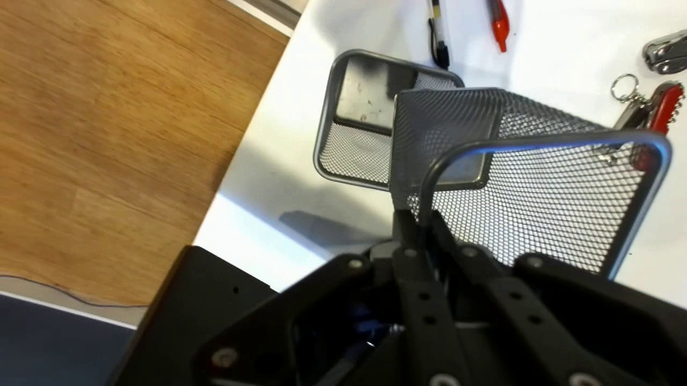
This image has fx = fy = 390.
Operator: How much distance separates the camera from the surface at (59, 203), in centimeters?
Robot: 124.7 cm
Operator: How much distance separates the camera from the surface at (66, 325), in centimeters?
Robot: 135.0 cm
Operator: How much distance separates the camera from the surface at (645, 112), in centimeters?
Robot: 39.3 cm
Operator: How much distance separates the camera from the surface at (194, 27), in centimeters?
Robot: 102.0 cm
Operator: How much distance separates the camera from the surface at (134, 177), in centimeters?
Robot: 121.2 cm
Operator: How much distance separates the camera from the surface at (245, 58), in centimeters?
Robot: 106.0 cm
